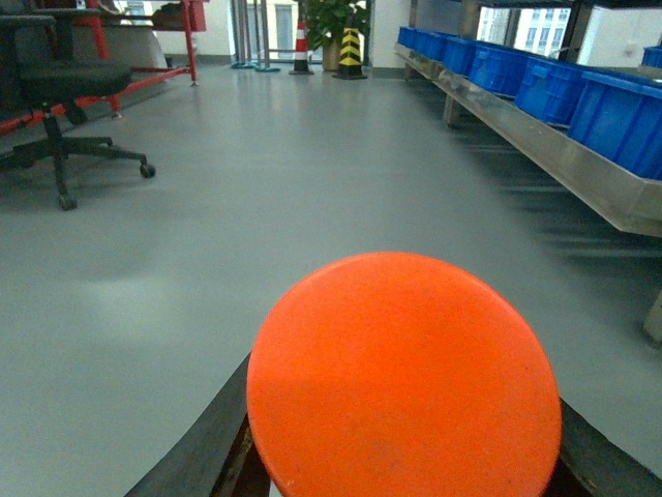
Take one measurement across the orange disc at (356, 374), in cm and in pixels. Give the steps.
Real size: about 4.7 cm
Endpoints: (247, 374), (553, 374)
Size in the image = 553 - 247 = 306 px
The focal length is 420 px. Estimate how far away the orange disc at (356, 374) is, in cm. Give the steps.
Distance from the camera = focal length * real size / size in the image = 420 * 4.7 / 306 = 6.5 cm
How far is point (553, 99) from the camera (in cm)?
122.4
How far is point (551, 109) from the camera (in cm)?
122.8
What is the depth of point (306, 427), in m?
0.061
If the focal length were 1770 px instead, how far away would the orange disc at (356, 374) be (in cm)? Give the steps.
Distance from the camera = focal length * real size / size in the image = 1770 * 4.7 / 306 = 27.2 cm
